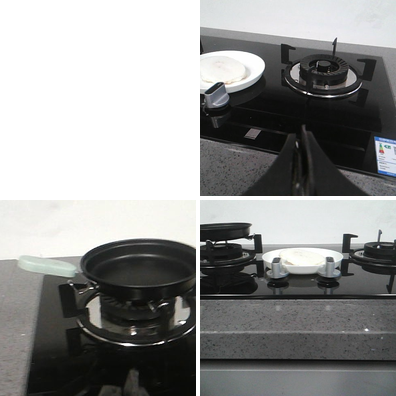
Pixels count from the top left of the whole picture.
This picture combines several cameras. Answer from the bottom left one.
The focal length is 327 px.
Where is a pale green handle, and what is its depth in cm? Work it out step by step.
Position in the image: (46, 265)
Endpoints: (17, 262), (78, 271)
Size in the image = √((78 - 17)² + (271 - 262)²) = 62 px
True size ≈ 6.7 cm
Distance from the camera = focal length · true size / size in the image = 327 · 6.7 / 62 = 35.3 cm
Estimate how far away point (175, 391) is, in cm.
34.7
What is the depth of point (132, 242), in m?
0.500
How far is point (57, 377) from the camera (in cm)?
37.1
